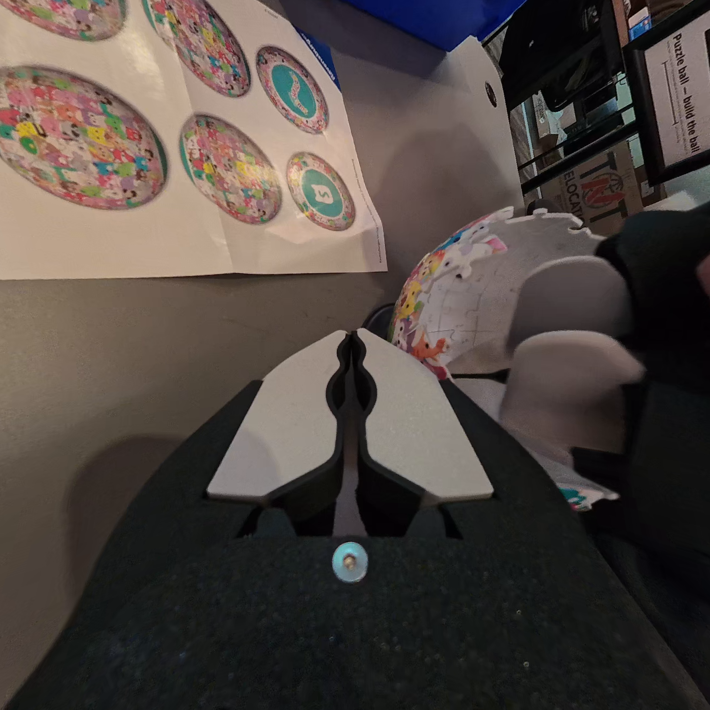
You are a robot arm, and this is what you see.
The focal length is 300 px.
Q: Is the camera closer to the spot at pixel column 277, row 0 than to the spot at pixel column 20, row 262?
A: No
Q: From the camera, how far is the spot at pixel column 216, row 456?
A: Approximately 71 mm.
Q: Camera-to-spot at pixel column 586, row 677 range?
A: Somewhere near 38 mm.
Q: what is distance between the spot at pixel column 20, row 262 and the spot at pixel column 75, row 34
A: Approximately 84 mm.
